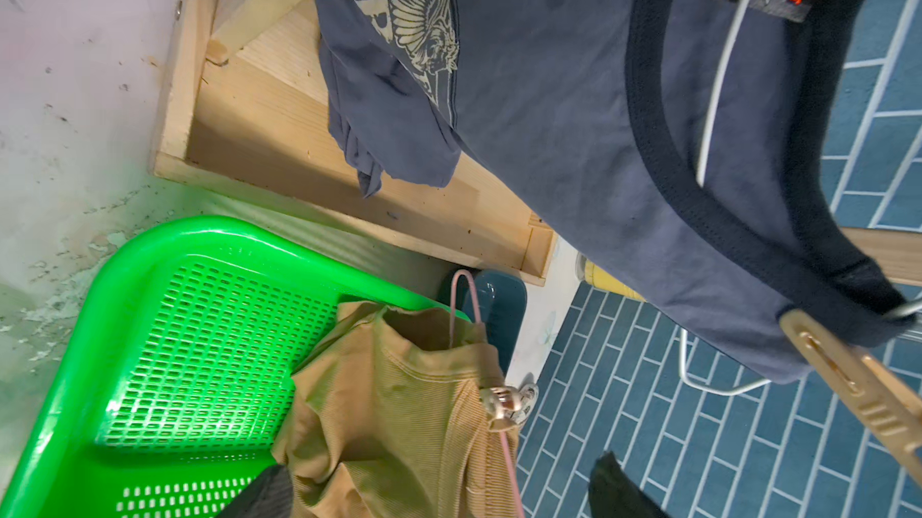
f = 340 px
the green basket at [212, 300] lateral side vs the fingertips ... left
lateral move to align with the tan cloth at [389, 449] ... 4 cm left
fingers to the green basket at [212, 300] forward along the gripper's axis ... 21 cm
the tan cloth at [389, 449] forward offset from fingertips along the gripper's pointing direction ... 15 cm
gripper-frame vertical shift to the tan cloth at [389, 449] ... 19 cm down
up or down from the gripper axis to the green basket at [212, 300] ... down
